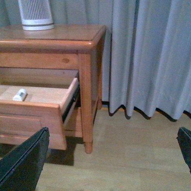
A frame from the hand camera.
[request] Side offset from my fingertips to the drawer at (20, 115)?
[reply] Left by 19.9 cm.
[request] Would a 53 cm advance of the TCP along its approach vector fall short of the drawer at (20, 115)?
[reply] No.
